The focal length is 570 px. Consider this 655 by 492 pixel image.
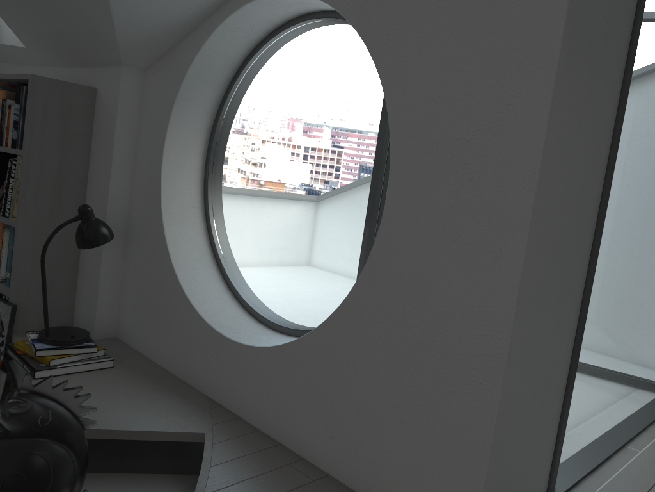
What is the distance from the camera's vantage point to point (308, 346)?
2.14 m

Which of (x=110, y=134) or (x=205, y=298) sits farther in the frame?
(x=110, y=134)

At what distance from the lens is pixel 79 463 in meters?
1.64

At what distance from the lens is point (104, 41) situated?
281cm

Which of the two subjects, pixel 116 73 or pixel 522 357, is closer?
pixel 522 357

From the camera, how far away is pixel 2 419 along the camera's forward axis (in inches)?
61.3

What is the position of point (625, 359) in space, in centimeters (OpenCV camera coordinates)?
(1199, 526, 2284)

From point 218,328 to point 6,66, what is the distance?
236 cm

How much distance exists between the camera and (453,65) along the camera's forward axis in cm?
174

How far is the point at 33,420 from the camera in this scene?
1.57 m

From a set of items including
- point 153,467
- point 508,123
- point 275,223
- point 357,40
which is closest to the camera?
point 508,123

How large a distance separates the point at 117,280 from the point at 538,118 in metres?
2.42

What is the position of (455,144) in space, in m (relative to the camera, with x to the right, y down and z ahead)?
(0.39, -0.26, 1.73)

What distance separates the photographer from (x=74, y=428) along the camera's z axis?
5.40ft

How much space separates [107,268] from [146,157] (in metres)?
0.64

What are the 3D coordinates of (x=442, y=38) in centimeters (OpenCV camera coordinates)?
(36, -60, 177)

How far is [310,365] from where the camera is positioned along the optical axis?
2126 millimetres

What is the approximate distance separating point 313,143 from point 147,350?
95.7 feet

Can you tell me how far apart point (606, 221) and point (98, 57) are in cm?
2425

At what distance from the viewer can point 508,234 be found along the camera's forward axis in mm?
1601

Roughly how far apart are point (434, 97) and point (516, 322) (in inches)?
28.8

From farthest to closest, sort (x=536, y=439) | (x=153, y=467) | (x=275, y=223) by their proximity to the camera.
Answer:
(x=275, y=223) → (x=153, y=467) → (x=536, y=439)

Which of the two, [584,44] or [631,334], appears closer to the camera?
[584,44]
